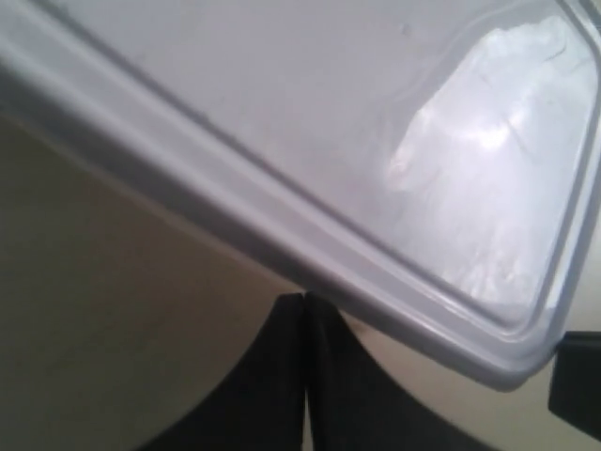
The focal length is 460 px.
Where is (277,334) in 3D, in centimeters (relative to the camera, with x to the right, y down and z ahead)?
(-0.4, 2.6, 9.3)

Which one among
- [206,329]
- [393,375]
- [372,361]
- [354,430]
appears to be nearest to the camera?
[354,430]

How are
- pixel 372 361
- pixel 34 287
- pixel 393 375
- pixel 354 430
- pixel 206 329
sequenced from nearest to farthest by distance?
pixel 354 430, pixel 372 361, pixel 34 287, pixel 206 329, pixel 393 375

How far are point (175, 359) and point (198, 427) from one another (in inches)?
3.41

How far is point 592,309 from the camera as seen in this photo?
0.260 meters

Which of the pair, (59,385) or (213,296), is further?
(213,296)

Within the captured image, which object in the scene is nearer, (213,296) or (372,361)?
(372,361)

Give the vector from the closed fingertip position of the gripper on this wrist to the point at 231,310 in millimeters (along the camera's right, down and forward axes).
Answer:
(-24, 4, 35)

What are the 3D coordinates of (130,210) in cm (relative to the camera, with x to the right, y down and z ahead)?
(-5.1, 0.2, 14.0)

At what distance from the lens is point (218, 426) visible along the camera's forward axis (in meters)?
0.063

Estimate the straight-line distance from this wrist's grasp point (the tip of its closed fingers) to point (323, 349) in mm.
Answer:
33

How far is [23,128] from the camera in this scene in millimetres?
128

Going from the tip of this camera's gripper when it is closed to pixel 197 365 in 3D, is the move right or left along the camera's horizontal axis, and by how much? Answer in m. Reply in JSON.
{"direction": "left", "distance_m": 0.034}

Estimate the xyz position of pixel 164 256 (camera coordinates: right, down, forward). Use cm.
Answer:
(-4.2, 1.6, 14.4)

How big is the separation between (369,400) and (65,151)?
4.29 inches

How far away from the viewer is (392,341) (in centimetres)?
18.8

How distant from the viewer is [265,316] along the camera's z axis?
0.527 feet

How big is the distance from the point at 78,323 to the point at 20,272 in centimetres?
2.1

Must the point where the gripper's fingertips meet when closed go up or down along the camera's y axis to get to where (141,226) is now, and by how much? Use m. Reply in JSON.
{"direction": "up", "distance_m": 0.025}

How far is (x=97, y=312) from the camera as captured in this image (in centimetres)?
13.4

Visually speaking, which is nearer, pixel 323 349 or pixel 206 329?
pixel 323 349

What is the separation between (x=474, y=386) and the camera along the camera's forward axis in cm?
20.9

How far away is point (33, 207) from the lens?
12.8 cm

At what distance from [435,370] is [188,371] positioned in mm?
108

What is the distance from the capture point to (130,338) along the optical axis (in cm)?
13.8

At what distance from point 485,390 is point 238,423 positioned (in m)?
0.184
